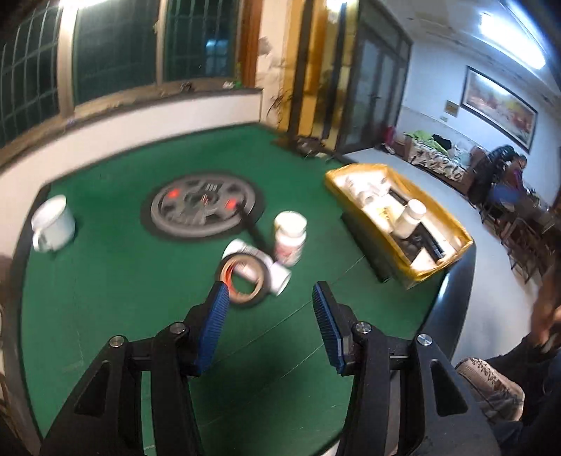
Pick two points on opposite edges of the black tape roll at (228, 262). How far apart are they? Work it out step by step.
Actual size ~ 6.7 cm
Opposite edges: (229, 255), (260, 302)
Size in pixels = sqrt((260 - 229)**2 + (302 - 255)**2) = 56 px
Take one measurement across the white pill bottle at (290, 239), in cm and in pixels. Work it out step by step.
Actual size ~ 3.6 cm
Opposite edges: (275, 239), (305, 239)
Size in pixels = 305 - 275 = 30 px
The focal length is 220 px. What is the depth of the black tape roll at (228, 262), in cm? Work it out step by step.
Depth = focal length * actual size / size in pixels = 220 * 6.7 / 56 = 26.3 cm
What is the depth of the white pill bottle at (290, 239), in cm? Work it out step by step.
Depth = focal length * actual size / size in pixels = 220 * 3.6 / 30 = 26.4 cm
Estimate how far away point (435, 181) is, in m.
2.803
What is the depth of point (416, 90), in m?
3.071
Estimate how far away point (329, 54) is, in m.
1.217
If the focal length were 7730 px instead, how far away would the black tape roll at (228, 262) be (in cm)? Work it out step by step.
Depth = focal length * actual size / size in pixels = 7730 * 6.7 / 56 = 924.8 cm
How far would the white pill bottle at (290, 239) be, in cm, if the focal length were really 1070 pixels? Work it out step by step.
Depth = focal length * actual size / size in pixels = 1070 * 3.6 / 30 = 128.4 cm
